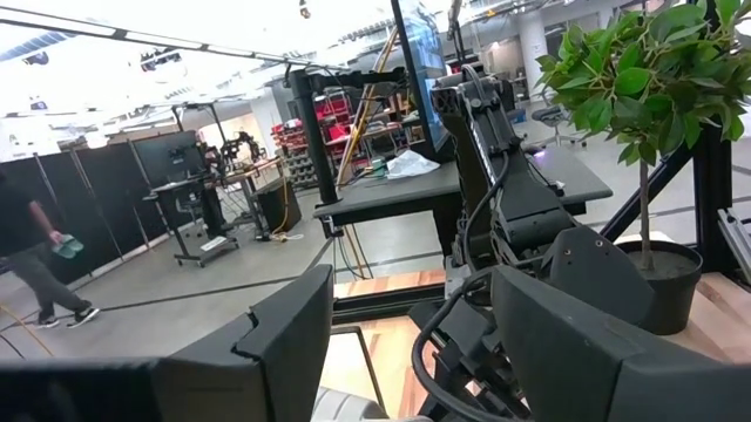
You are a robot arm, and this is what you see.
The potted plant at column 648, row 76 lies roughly 42.6 cm from the fingertips.
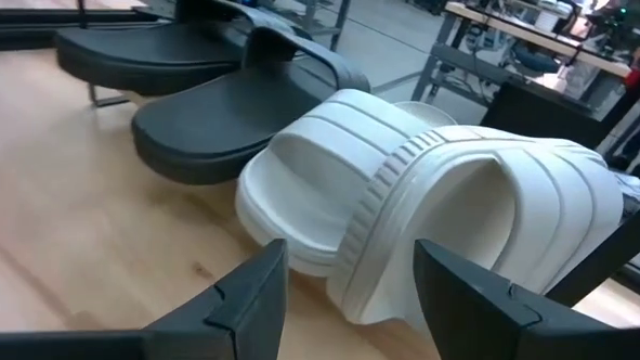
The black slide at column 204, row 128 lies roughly 17.1 cm from the fingertips.
